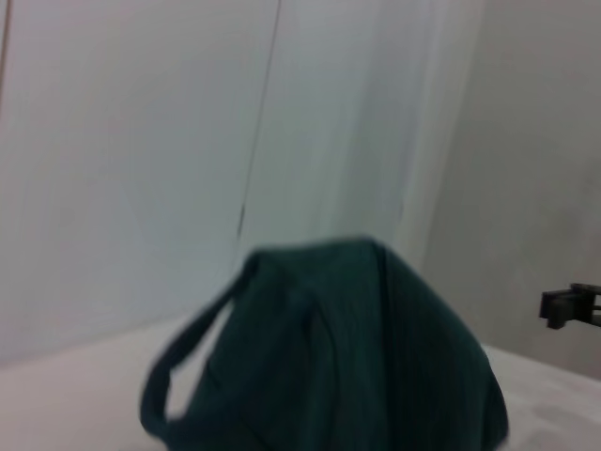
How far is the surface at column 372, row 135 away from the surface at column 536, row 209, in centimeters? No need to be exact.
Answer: Just about 69 centimeters.
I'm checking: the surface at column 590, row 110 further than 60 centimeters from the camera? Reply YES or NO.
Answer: YES
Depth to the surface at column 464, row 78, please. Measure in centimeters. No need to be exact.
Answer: Looks like 157 centimeters.
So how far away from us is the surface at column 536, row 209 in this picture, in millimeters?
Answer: It's roughly 1566 millimeters from the lens.
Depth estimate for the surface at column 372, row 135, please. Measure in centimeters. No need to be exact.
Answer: The camera is 112 centimeters from the surface at column 372, row 135.
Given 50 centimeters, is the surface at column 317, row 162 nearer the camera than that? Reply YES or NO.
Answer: NO
